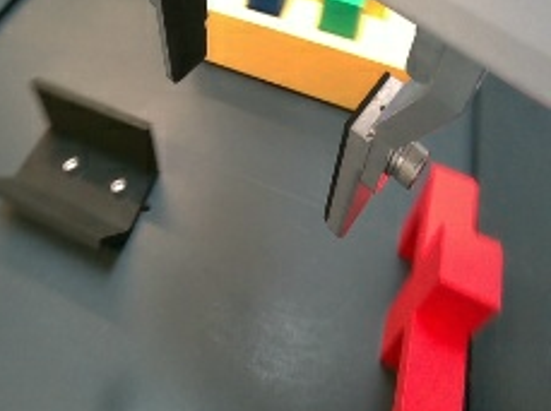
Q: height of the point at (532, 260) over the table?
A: It's 1.6 in up.
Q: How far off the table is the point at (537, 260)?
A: Its height is 1.6 in.
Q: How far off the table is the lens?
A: The camera is at 10.9 in.
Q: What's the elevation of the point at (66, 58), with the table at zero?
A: It's 0.0 in up.
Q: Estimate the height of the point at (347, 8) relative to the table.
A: Its height is 3.0 in.
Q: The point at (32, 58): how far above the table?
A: It's 0.0 in up.
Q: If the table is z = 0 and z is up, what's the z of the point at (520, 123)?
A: It's 1.4 in up.
